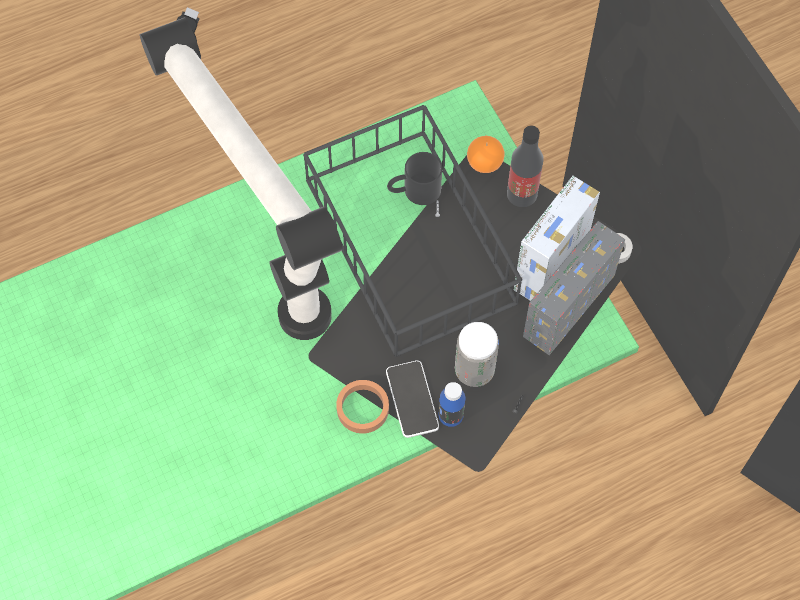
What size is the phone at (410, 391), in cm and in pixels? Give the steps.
Physical span ~ 13.8 cm
Endpoints: (403, 364), (422, 433)
Span in pixels = sqrt((422 - 403)**2 + (433 - 364)**2) = 72 px
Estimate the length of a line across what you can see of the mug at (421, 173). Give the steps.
Physical span ~ 9.8 cm
Endpoints: (409, 199), (431, 153)
Span in pixels = sqrt((431 - 409)**2 + (199 - 153)**2) = 51 px
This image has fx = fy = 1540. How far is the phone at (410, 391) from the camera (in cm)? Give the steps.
Depth = focal length * physical span / span in pixels = 1540 * 13.8 / 72 = 295.2 cm
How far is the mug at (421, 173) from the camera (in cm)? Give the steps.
Depth = focal length * physical span / span in pixels = 1540 * 9.8 / 51 = 295.9 cm
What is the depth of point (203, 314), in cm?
289.8
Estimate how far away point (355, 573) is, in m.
3.393
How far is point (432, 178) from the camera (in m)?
3.018
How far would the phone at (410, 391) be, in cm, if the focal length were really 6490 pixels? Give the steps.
Depth = focal length * physical span / span in pixels = 6490 * 13.8 / 72 = 1243.9 cm
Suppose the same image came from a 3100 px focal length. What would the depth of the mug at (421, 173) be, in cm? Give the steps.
Depth = focal length * physical span / span in pixels = 3100 * 9.8 / 51 = 595.7 cm
